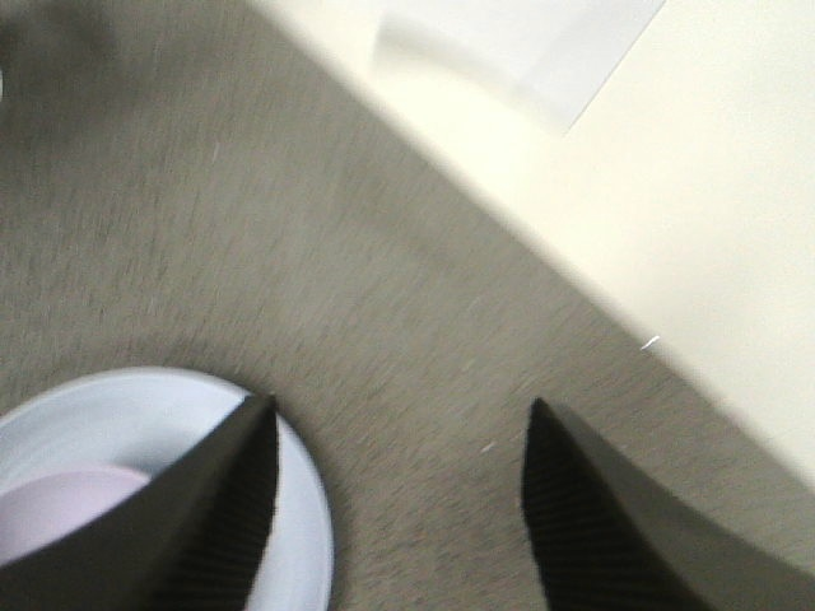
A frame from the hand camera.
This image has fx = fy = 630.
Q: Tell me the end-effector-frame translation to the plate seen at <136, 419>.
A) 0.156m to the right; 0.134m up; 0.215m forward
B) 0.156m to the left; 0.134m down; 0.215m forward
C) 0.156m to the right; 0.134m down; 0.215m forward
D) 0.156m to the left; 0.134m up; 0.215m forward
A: B)
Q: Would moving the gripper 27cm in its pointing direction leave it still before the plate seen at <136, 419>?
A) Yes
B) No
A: B)
